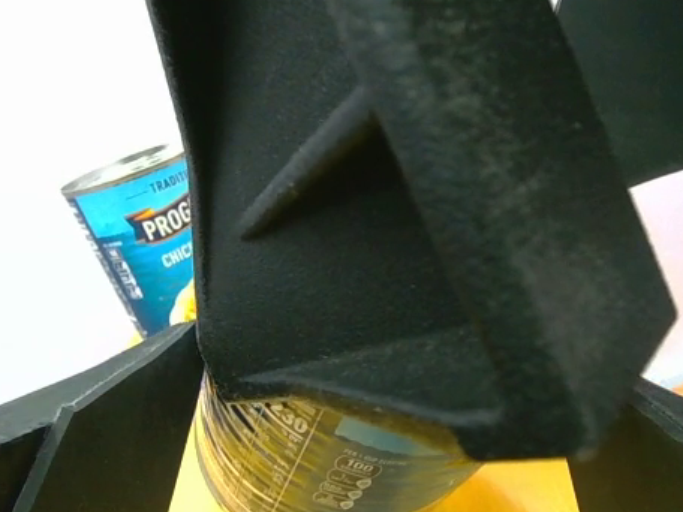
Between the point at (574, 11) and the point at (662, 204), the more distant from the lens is the point at (662, 204).
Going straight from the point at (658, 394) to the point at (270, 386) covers 6.8 cm.
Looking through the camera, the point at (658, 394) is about 9.8 cm away.
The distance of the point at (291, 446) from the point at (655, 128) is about 10.2 cm.
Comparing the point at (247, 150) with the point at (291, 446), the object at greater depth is the point at (291, 446).
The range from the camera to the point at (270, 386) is 8.1 cm.
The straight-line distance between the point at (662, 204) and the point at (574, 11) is 58.0 cm.
